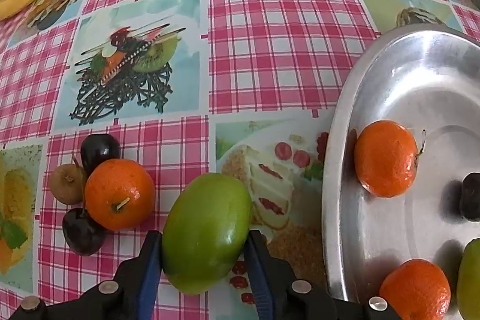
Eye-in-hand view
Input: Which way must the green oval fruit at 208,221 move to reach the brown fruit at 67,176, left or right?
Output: Left.
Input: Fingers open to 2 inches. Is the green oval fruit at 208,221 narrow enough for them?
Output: Yes.
